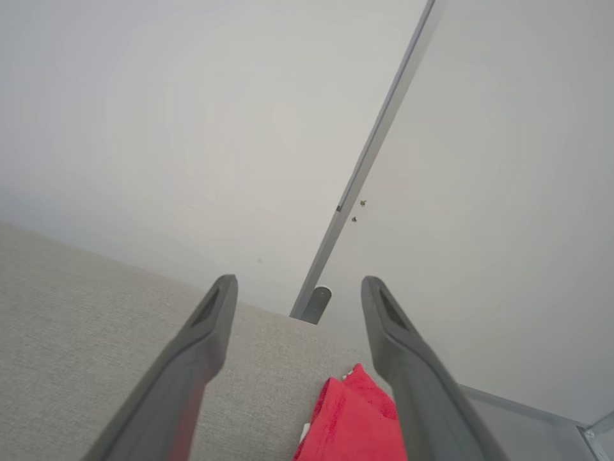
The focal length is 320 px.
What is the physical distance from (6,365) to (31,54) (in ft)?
1.579

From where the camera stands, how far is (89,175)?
551mm

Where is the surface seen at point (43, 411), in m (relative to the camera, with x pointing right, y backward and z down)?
(-0.219, -0.236, 0.150)

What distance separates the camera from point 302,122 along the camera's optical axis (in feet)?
1.639

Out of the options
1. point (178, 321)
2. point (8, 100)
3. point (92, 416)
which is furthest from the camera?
point (8, 100)

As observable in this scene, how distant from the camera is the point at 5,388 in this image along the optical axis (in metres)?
0.240

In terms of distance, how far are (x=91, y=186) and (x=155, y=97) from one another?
0.678 ft

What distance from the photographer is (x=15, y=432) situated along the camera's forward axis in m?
0.217

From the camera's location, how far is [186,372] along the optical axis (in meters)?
0.068

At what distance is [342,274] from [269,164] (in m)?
0.277

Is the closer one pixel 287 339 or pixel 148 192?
pixel 287 339

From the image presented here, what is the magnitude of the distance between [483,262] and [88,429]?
685mm

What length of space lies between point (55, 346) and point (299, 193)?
39.3 centimetres

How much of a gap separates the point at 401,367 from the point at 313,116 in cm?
46.6

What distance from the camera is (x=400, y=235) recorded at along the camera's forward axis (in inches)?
24.81

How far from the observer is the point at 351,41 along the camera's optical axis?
0.450 metres

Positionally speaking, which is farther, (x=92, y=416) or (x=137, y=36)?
(x=137, y=36)

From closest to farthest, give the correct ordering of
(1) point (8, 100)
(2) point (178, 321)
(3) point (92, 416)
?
(3) point (92, 416)
(2) point (178, 321)
(1) point (8, 100)

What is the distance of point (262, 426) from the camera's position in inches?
11.47

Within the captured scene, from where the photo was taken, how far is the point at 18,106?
0.501 metres

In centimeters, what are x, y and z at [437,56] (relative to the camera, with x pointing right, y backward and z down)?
(19.0, -48.1, -25.5)

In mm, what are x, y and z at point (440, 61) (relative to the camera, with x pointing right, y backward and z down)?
(196, -484, -249)

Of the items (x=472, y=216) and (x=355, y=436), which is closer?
(x=355, y=436)
